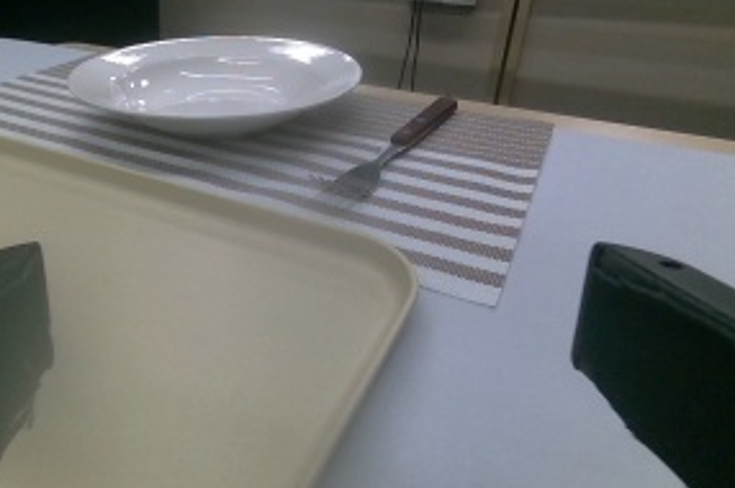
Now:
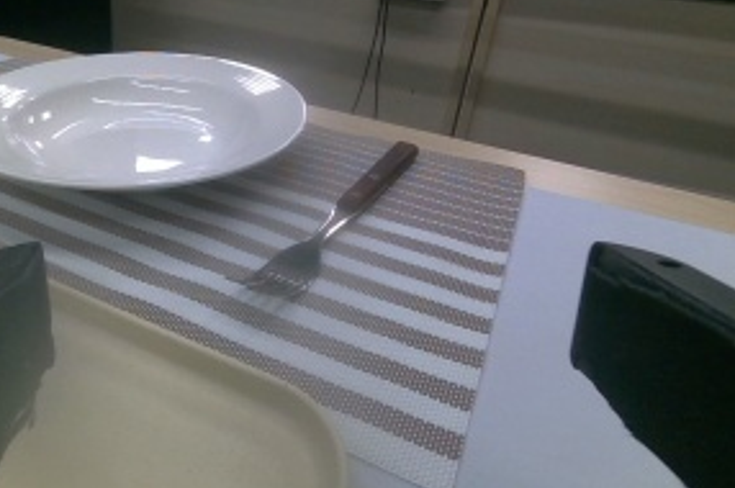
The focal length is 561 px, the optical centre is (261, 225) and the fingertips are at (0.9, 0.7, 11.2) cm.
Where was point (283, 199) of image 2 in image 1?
[344, 139]
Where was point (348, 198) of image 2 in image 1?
[399, 135]
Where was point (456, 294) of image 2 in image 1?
[494, 195]
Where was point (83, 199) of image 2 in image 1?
[179, 143]
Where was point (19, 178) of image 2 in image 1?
[130, 121]
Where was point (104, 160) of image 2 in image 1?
[194, 110]
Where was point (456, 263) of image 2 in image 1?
[493, 177]
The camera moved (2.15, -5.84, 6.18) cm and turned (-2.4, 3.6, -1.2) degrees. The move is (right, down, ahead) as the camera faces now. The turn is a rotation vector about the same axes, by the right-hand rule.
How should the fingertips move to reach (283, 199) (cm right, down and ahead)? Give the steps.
Match in image 1: (344, 139)
Lens distortion: small
Without the rotation = (344, 139) rotated by (2.4, -3.6, 1.2) degrees = (311, 117)
Parallax in y = 117 - 199 = -82 px
Pixels from centre = 117 - 225 = -108 px
Depth = (focal length · move down - pixels from centre · move ahead) / parallax = (561 · (-5.84) - (-108) · 6.18) / (-82) = (-3276.24 - (-667.44)) / (-82) = -2608.8 / (-82) = 31.8 cm
Right of the camera = (x - centre x) · depth / focal length = (283 - 261) · 31.8 / 561 = 1.2 cm
Down from the camera = (y - centre y) · depth / focal length = (199 - 225) · 31.8 / 561 = -1.5 cm
From the fingertips = (right, down, depth) - fingertips = (1.2, -1.5, 31.8) - (0.9, 0.7, 11.2) = (0.3, -2.2, 20.6) cm
Would closing now pinch that exact spot? no
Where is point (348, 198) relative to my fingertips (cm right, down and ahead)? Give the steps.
Match in image 1: (399, 135)
Lens distortion: small
Without the rotation = (399, 135) rotated by (2.4, -3.6, 1.2) degrees = (365, 115)
Parallax in y = 115 - 198 = -83 px
Pixels from centre = 115 - 225 = -110 px
Depth = (focal length · move down - pixels from centre · move ahead) / parallax = (561 · (-5.84) - (-110) · 6.18) / (-83) = (-3276.24 - (-679.8)) / (-83) = -2596.44 / (-83) = 31.3 cm
Right of the camera = (x - centre x) · depth / focal length = (348 - 261) · 31.3 / 561 = 4.9 cm
Down from the camera = (y - centre y) · depth / focal length = (198 - 225) · 31.3 / 561 = -1.5 cm
From the fingertips = (right, down, depth) - fingertips = (4.9, -1.5, 31.3) - (0.9, 0.7, 11.2) = (4.0, -2.2, 20.1) cm
Would closing now pinch that exact spot? no
